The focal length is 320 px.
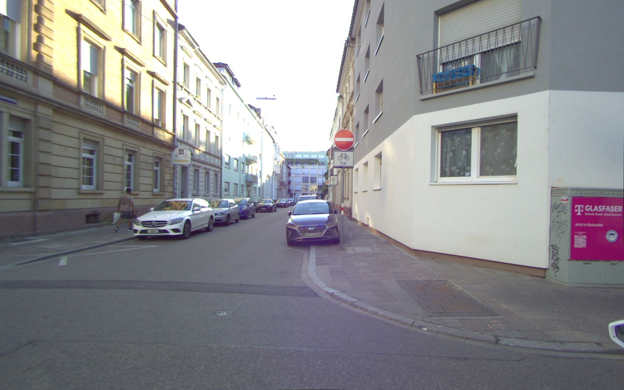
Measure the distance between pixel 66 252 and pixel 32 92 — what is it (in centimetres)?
553

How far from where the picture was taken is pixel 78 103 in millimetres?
12606

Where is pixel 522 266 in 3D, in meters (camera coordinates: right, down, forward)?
(4.08, 1.30, 6.27)

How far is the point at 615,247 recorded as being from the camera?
18.2 ft

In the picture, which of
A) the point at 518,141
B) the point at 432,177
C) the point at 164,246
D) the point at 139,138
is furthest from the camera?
the point at 139,138

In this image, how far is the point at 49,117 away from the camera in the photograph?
441 inches

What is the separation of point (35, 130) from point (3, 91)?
1386 mm

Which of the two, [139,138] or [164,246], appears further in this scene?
[139,138]

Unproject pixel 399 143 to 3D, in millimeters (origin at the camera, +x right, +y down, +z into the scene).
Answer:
(2364, -1430, 8873)

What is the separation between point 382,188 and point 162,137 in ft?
48.1

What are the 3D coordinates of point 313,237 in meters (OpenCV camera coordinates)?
(-0.04, 1.18, 9.77)

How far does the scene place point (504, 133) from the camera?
6795 mm

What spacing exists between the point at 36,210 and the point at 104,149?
4382mm

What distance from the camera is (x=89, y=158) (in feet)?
45.2

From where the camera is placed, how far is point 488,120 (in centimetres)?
695

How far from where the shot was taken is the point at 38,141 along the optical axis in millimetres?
10699

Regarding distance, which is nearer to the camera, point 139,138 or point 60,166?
point 60,166

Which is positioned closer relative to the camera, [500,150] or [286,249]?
[500,150]

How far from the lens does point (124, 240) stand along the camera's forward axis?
10.8 m

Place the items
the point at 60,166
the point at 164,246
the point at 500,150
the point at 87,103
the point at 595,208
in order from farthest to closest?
the point at 87,103, the point at 60,166, the point at 164,246, the point at 500,150, the point at 595,208

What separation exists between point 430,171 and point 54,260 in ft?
29.8

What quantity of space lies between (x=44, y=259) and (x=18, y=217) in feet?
13.1

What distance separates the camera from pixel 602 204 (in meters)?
5.57
